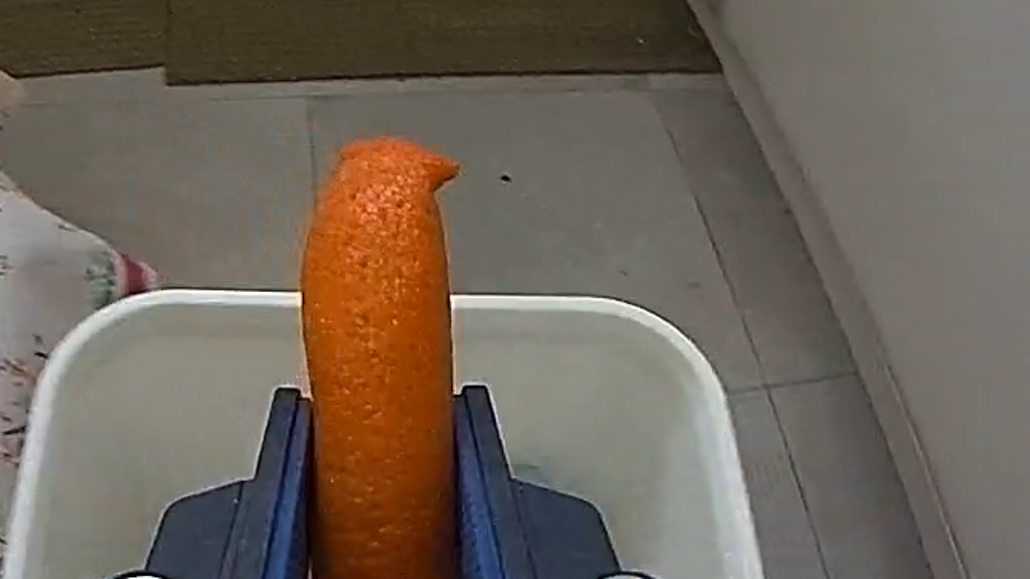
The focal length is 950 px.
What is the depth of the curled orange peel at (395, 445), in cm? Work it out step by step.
Physical size ≈ 1.6 cm
Endpoints: (314, 448), (453, 444)
Size in the image = √((453 − 314)² + (448 − 444)²) = 139 px
Depth = focal length × physical size / size in the image = 950 × 1.6 / 139 = 10.9 cm
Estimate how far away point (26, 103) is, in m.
0.749
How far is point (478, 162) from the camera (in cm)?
72.8
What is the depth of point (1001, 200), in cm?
40.3
